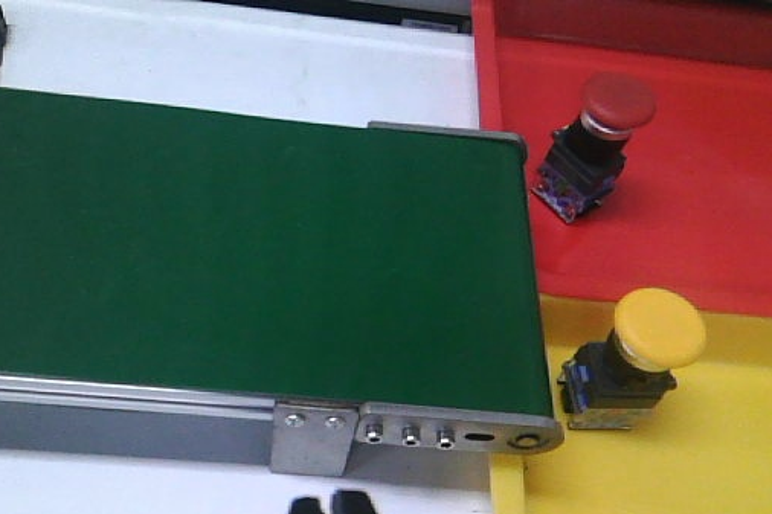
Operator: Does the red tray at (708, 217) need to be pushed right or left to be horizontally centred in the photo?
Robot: left
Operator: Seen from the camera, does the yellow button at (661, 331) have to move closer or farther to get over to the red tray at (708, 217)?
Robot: farther
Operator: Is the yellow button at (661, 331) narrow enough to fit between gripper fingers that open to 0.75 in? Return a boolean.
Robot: false
